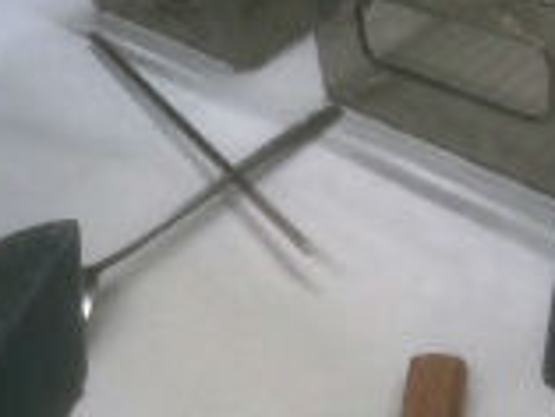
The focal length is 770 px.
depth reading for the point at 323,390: 229 millimeters
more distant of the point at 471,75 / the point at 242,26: the point at 242,26
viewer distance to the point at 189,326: 258 millimeters
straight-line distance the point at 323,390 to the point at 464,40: 129 millimeters
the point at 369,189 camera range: 296 millimeters
